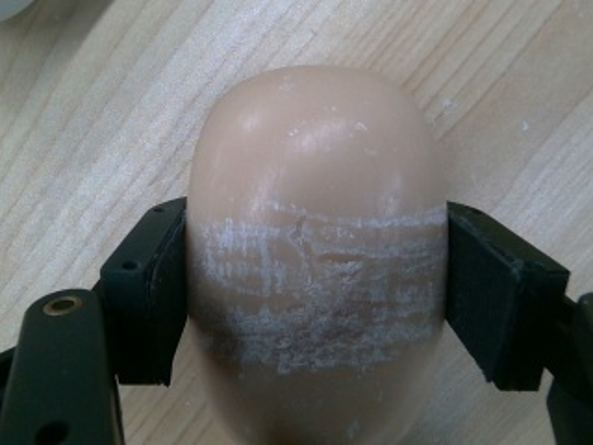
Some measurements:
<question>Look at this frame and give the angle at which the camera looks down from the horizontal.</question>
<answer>81°</answer>
